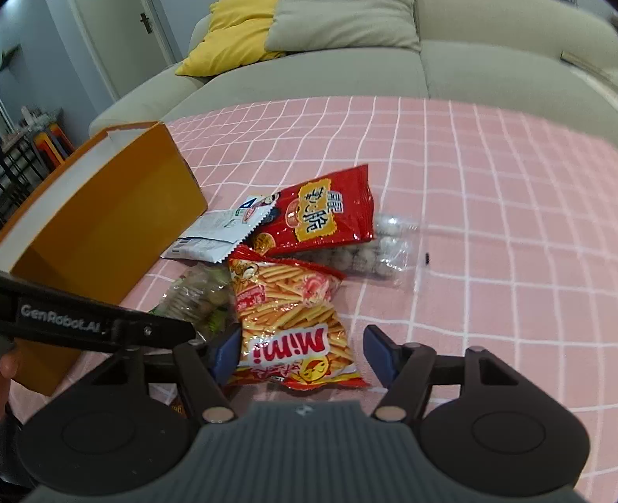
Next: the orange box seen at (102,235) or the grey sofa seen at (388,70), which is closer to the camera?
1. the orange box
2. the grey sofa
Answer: 1
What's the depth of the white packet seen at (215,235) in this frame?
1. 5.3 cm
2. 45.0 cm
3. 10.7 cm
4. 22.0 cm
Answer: 4
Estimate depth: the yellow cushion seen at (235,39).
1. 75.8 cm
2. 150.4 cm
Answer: 1
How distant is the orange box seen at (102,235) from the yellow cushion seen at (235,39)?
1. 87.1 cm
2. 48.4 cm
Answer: 1
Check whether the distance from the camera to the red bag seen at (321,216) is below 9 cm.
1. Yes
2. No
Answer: 2
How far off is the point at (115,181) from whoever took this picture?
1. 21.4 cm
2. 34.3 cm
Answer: 1
